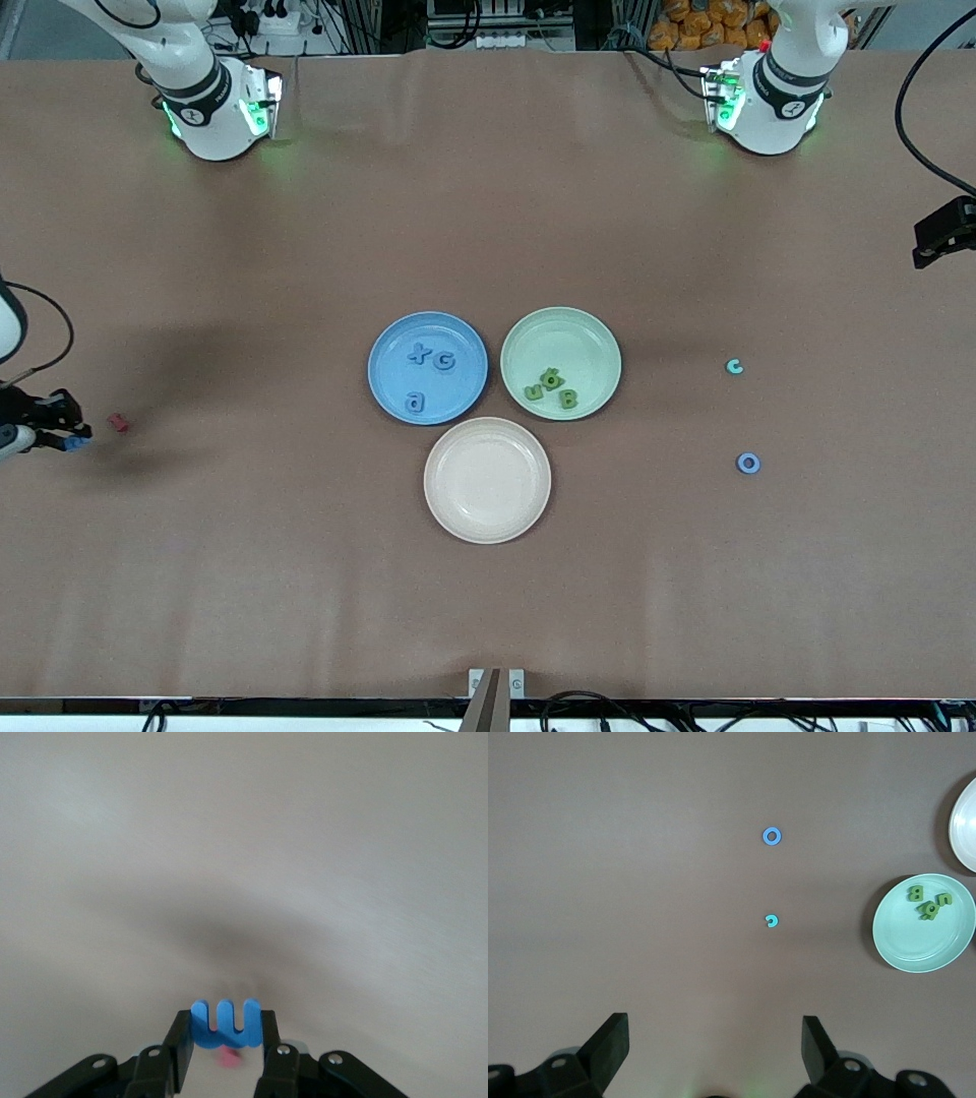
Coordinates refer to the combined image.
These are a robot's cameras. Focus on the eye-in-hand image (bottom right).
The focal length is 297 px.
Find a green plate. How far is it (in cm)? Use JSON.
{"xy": [915, 949], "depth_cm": 59.7}
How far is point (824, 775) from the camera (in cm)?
53.4
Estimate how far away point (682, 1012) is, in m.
0.64
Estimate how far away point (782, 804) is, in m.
0.55
